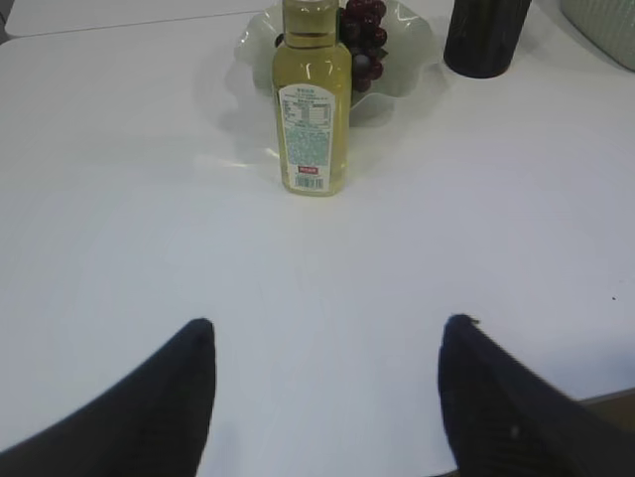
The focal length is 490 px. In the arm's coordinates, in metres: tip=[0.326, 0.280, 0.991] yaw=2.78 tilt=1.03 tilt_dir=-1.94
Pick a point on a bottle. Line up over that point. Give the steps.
Bottle: pixel (314, 104)
Where the gripper would land: below the picture
Error right in the picture ~ -0.006 m
Error up in the picture ~ 0.255 m
Picture right, in the arm's axes = (cos(yaw), sin(yaw)) = (cos(2.78), sin(2.78)) = (-0.935, 0.354)
Picture up, in the arm's axes = (-sin(yaw), cos(yaw)) = (-0.354, -0.935)
Move = error right * picture right + error up * picture up = -0.006 * (-0.935, 0.354) + 0.255 * (-0.354, -0.935) = (-0.085, -0.241) m
New position = tip + move = (0.326, 0.280) + (-0.085, -0.241) = (0.241, 0.039) m
Distance to move = sqrt((-0.085)**2 + (-0.241)**2) = 0.256 m
Lined up before moving (within 0.02 m)? 0.256 >= 0.02, so no
